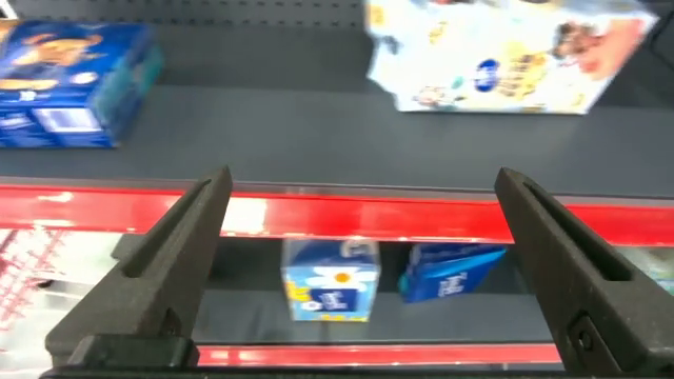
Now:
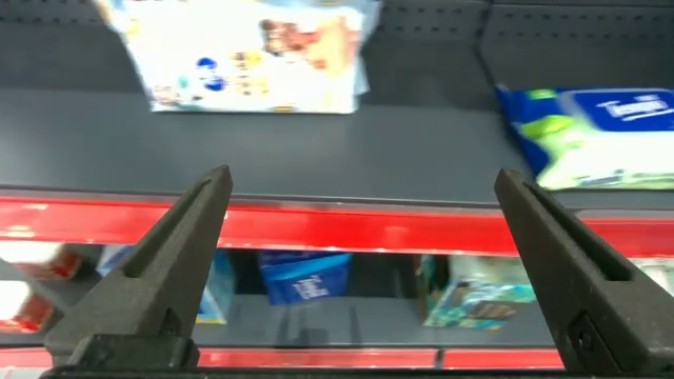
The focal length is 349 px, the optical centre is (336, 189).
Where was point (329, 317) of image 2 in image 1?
[464, 313]
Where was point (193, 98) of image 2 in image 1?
[455, 98]
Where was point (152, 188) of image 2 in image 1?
[456, 186]
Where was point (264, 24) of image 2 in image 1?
[562, 28]
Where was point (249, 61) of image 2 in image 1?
[531, 63]
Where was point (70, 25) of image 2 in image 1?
[253, 27]
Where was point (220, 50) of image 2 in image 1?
[505, 52]
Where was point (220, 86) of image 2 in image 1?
[489, 88]
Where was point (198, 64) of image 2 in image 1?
[479, 66]
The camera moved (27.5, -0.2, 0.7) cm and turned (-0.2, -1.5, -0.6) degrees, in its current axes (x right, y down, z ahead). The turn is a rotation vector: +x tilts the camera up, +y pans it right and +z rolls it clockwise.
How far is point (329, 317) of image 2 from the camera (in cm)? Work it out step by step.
Same point in image 1: (464, 313)
Lens distortion: small
Corrected for the turn = (464, 313) rotated by (0.2, 1.5, 0.6) degrees = (473, 314)
Shift in x = 473 − 329 = 144 px
Pixels from centre = 473 − 336 = 137 px
Depth = (focal length × move right − pixels from centre × move ahead) / shift = (349 × 27.5 − 137 × 0.7) / 144 = (9597.5 − 95.9) / 144 = 9501.6 / 144 = 66.0 cm
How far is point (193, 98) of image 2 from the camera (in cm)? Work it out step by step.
Same point in image 1: (455, 98)
Lens distortion: small
Corrected for the turn = (455, 98) rotated by (0.2, 1.5, 0.6) degrees = (466, 97)
Shift in x = 466 − 193 = 273 px
Pixels from centre = 466 − 336 = 130 px
Depth = (focal length × move right − pixels from centre × move ahead) / shift = (349 × 27.5 − 130 × 0.7) / 273 = (9597.5 − 91) / 273 = 9506.5 / 273 = 34.8 cm
